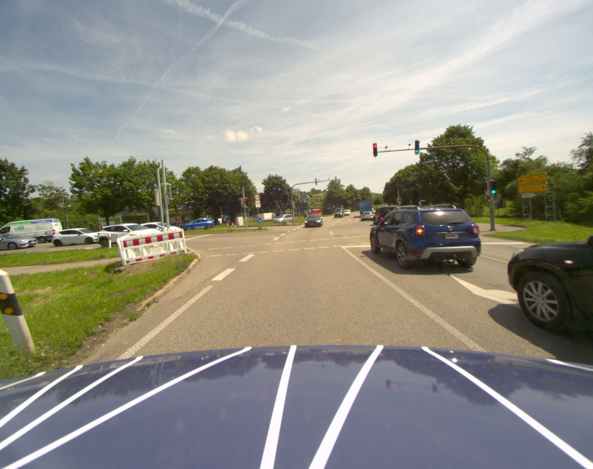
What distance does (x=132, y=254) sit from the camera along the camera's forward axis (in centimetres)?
1125

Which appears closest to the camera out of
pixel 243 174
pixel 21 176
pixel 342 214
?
pixel 21 176

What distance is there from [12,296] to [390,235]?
11.9 metres

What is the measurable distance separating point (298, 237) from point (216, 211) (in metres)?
34.5

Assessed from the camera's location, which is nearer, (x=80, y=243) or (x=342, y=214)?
(x=80, y=243)

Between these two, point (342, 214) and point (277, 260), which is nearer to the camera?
point (277, 260)

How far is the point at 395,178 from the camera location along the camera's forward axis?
50.1 meters

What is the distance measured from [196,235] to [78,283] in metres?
15.7

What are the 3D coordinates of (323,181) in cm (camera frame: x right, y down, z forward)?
(355, -698, 3328)

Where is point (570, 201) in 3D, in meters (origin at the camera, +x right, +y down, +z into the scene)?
(23.14, -2.81, 21.69)

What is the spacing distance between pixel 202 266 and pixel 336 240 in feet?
27.3

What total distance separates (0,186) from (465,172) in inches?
2490

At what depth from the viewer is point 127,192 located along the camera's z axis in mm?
38406

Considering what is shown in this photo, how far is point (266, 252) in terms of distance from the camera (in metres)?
11.6

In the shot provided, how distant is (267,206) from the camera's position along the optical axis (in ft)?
211

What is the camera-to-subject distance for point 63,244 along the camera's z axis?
21945 mm

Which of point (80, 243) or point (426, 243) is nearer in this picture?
point (426, 243)

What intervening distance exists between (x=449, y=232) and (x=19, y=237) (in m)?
33.9

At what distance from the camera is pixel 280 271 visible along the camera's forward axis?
769cm

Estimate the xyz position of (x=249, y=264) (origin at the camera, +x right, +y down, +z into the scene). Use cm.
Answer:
(-161, 103, 897)

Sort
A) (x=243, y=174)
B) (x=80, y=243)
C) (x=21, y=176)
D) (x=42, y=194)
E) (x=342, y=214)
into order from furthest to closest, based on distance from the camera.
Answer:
(x=42, y=194) > (x=342, y=214) > (x=243, y=174) > (x=21, y=176) > (x=80, y=243)

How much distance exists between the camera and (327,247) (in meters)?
12.7

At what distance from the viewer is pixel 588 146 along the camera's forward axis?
1920 centimetres
